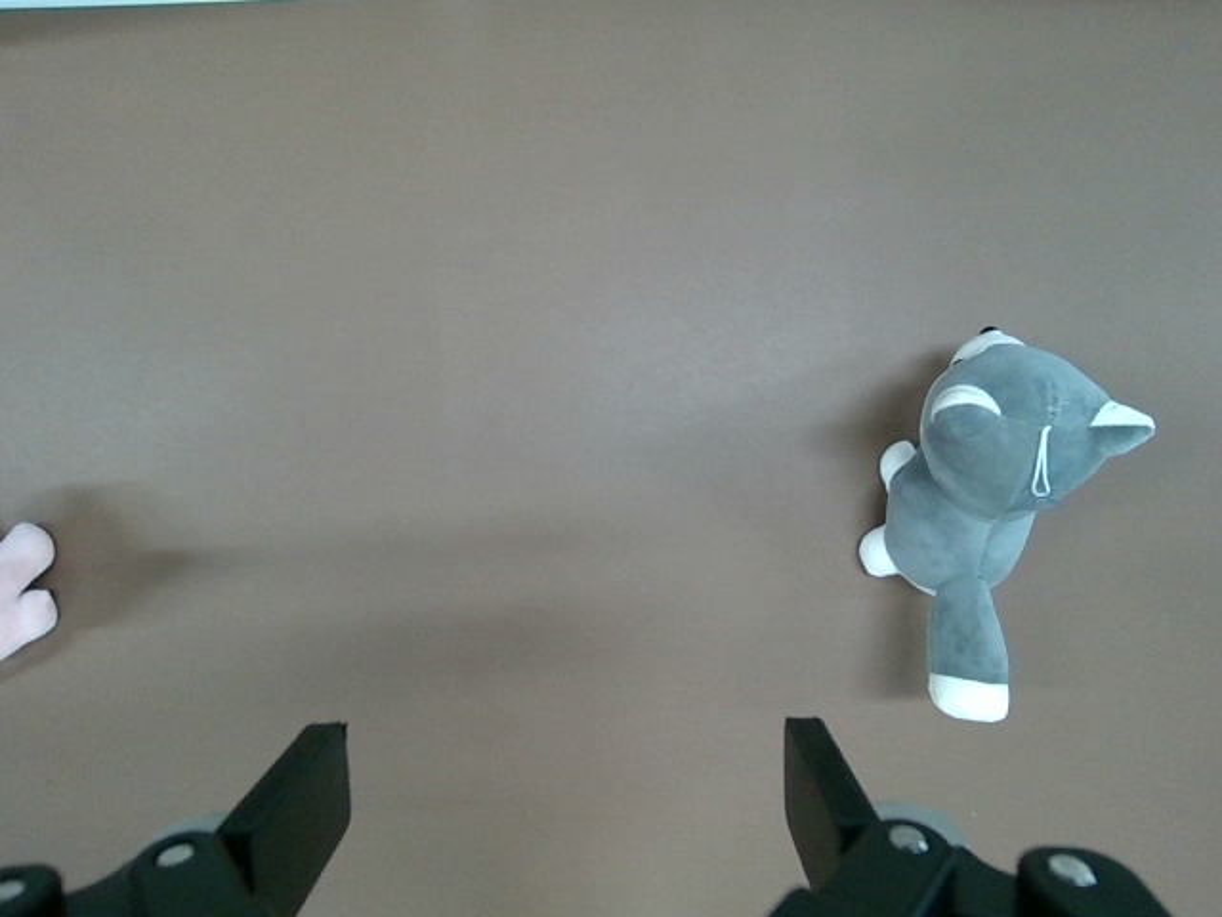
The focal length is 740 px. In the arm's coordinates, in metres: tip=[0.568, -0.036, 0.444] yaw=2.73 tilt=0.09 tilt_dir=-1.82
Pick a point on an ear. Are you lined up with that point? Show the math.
Ear: at (1121, 428)
Going straight down, the gripper lands at: (606, 518)
Offset right in the picture ≈ 0.328 m
Offset up in the picture ≈ 0.066 m
Picture right, in the arm's axes = (cos(yaw), sin(yaw)) = (cos(2.73), sin(2.73)) = (-0.916, 0.400)
Picture up, in the arm's axes = (-sin(yaw), cos(yaw)) = (-0.400, -0.916)
Move = offset right × picture right + offset up × picture up = 0.328 × (-0.916, 0.400) + 0.066 × (-0.400, -0.916) = (-0.327, 0.071) m
Goal = tip + move = (0.568, -0.036) + (-0.327, 0.071) = (0.241, 0.035) m
Length of the move = √((-0.327)² + 0.071²) = 0.335 m
Lined up (within 0.02 m)? 0.335 ≥ 0.02, so no
